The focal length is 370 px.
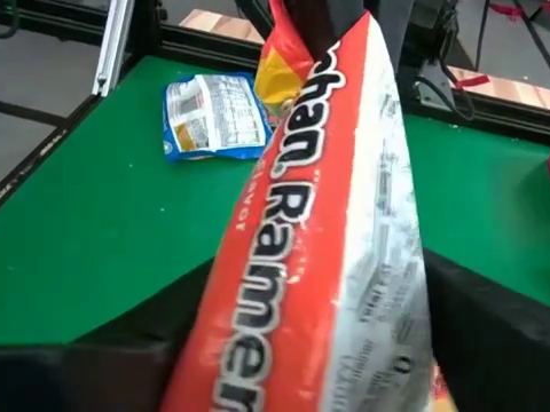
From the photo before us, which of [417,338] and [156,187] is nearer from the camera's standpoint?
[417,338]

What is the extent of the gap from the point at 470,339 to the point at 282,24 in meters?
0.089

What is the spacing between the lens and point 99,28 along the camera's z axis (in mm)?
540

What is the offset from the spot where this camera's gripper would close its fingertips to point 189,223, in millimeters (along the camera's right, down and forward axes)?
(-96, -1, 243)

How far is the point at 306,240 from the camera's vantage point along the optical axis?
0.206 ft

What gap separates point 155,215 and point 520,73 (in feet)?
9.755

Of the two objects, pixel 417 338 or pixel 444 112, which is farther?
pixel 444 112

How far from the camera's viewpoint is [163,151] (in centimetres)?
41.2

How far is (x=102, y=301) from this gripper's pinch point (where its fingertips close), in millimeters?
246

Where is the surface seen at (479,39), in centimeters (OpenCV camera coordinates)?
(160.7, -131.0, 279.6)

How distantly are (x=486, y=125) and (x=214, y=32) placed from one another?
43.6cm

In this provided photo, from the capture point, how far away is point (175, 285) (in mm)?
82

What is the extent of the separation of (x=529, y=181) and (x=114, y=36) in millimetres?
550

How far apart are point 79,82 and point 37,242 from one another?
1.859 meters

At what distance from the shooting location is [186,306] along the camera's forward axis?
7.2 cm

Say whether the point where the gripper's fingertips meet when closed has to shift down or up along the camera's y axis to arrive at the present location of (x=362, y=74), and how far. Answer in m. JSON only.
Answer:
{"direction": "up", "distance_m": 0.044}

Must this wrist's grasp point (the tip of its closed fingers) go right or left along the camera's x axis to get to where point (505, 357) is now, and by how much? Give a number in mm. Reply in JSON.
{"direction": "right", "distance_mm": 22}

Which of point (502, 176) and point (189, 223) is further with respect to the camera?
point (502, 176)

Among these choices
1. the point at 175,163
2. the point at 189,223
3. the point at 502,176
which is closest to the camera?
the point at 189,223

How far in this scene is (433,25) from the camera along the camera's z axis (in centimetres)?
41.6

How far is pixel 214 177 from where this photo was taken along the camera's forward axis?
15.53 inches

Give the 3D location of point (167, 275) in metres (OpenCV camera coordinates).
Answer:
(-0.088, 0.058, 0.315)

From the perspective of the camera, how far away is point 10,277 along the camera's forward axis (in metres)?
0.301

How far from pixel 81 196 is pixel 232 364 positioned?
35.0 centimetres

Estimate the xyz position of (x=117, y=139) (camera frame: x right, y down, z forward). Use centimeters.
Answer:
(-17.2, -7.3, 41.7)

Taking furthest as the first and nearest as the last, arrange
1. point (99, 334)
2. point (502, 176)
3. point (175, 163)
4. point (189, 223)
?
point (502, 176) > point (175, 163) > point (189, 223) > point (99, 334)

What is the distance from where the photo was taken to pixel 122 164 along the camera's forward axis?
0.393m
